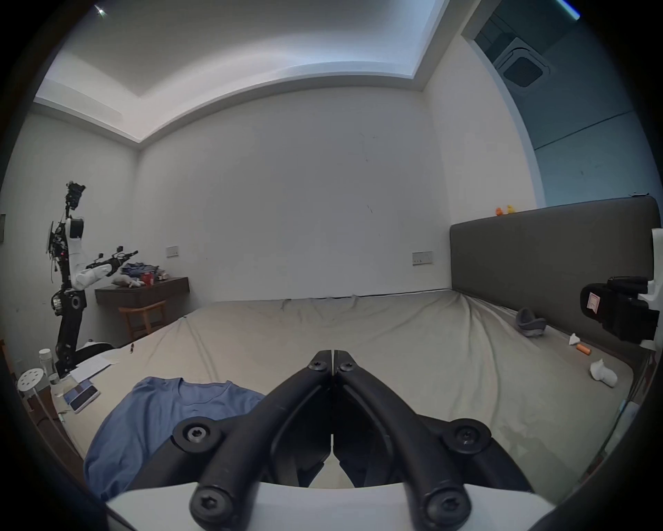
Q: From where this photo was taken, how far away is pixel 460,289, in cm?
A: 125.9 cm
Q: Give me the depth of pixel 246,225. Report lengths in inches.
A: 56.7 in
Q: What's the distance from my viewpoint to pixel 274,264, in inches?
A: 57.4 in
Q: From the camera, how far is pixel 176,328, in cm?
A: 87.2 cm
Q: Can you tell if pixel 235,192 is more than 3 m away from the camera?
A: no
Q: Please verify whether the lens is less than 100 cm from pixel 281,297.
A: no
